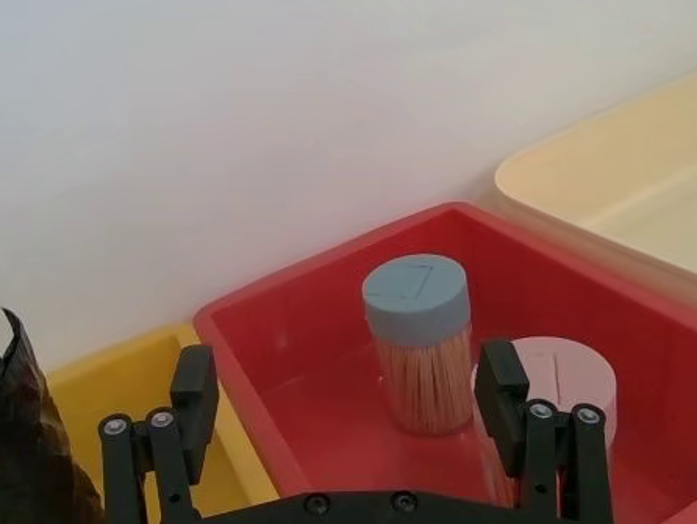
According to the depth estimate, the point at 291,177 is 0.360 metres from the camera.
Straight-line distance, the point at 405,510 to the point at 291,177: 0.262 metres.
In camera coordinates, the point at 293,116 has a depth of 0.349 metres.
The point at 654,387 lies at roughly 0.275 metres from the camera.
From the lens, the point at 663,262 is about 0.279 metres away.
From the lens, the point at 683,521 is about 0.180 metres away.
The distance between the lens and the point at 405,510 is 0.121 metres.
